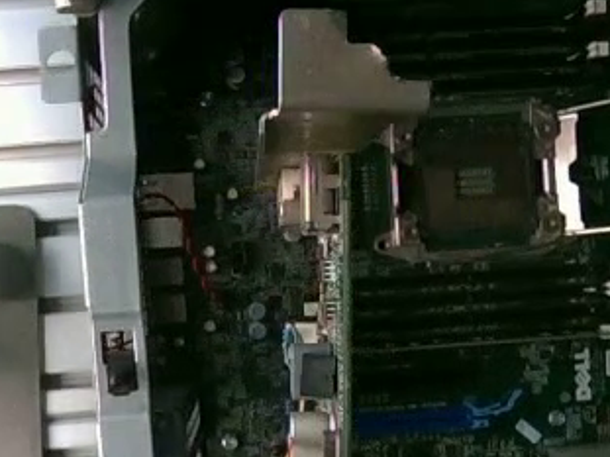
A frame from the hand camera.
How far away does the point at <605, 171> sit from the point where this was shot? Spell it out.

sixteen inches

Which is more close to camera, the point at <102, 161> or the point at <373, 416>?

the point at <102, 161>

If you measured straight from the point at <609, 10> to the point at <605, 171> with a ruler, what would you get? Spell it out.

three inches

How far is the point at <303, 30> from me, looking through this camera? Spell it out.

five inches

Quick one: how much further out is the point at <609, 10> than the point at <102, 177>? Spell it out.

six inches

